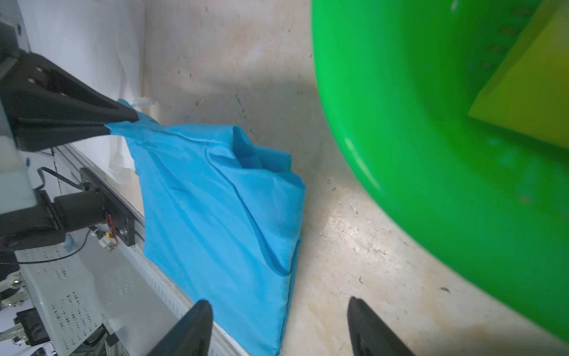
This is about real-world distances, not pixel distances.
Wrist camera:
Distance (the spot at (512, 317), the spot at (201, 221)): 21.6 centimeters
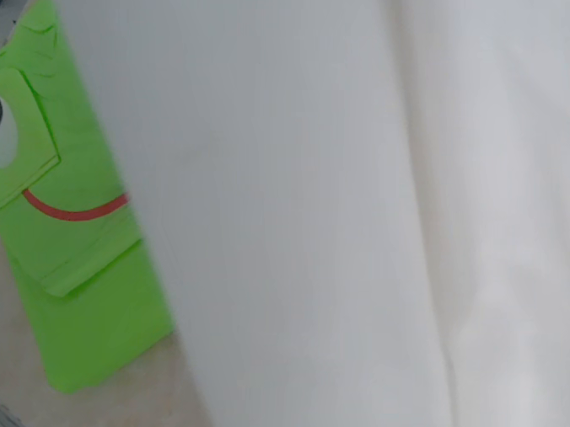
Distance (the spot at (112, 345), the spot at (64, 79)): 17.2 centimeters
